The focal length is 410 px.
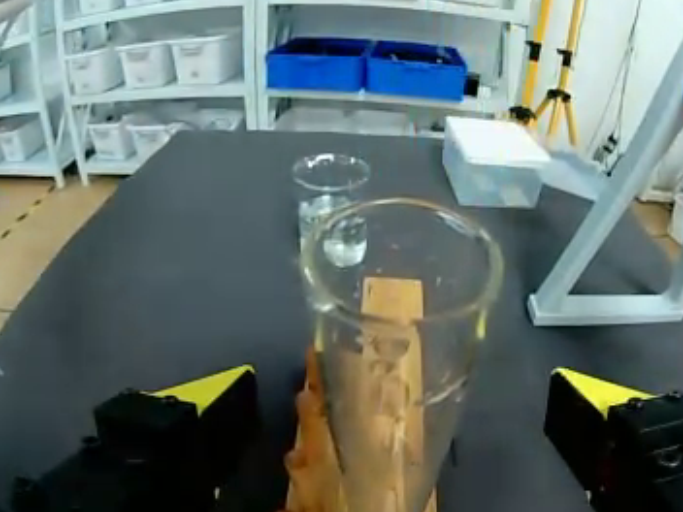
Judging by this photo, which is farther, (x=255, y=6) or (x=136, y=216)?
(x=255, y=6)

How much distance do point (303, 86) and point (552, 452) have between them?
1.648 meters

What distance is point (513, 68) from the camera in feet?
6.036

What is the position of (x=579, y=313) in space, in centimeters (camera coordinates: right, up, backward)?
(19.3, -5.0, -29.4)

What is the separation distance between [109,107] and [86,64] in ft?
1.716

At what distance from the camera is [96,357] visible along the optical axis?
0.902 feet

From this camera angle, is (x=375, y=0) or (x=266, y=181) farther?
(x=375, y=0)

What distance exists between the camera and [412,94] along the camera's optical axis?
5.137 ft

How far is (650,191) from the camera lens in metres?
2.058

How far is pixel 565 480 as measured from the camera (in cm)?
19.5

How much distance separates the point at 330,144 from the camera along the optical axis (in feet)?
1.957

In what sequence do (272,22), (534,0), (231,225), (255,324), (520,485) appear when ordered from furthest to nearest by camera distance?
(272,22) → (534,0) → (231,225) → (255,324) → (520,485)

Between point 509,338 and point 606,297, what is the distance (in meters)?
0.105

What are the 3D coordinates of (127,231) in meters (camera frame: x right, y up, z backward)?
(-0.239, 0.023, -0.410)

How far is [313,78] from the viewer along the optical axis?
157.3cm

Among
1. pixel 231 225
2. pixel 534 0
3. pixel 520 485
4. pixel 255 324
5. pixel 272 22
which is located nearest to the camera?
pixel 520 485

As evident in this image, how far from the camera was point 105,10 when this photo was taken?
1542mm

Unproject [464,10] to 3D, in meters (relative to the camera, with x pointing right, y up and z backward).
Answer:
(0.459, 0.974, -1.360)

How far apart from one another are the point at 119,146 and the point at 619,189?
234.5 cm

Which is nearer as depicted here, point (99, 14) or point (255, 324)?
point (255, 324)

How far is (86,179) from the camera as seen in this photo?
2.113m

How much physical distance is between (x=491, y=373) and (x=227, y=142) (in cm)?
50.8

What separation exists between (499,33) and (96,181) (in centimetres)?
248.2
